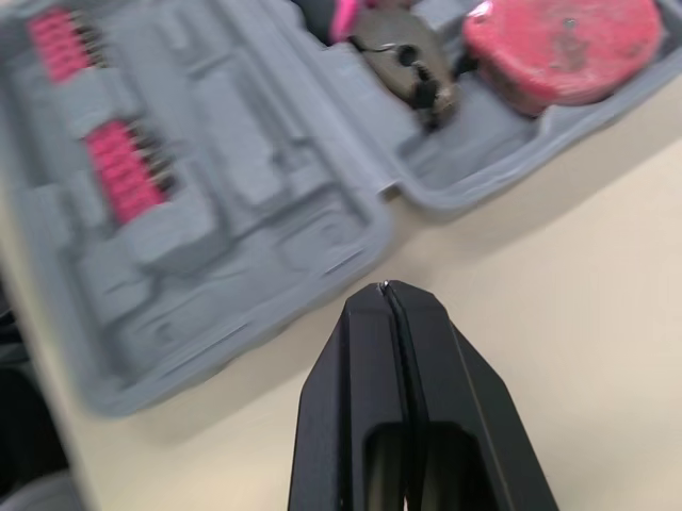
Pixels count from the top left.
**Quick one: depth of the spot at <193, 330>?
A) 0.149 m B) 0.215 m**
A

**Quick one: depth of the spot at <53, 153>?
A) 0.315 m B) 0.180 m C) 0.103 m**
B

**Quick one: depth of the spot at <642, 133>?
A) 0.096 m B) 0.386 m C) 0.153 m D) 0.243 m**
C

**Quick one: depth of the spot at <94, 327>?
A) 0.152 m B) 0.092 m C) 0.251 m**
A

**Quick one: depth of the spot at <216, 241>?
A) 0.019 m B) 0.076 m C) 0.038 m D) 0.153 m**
D

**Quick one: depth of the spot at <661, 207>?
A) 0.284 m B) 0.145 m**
B

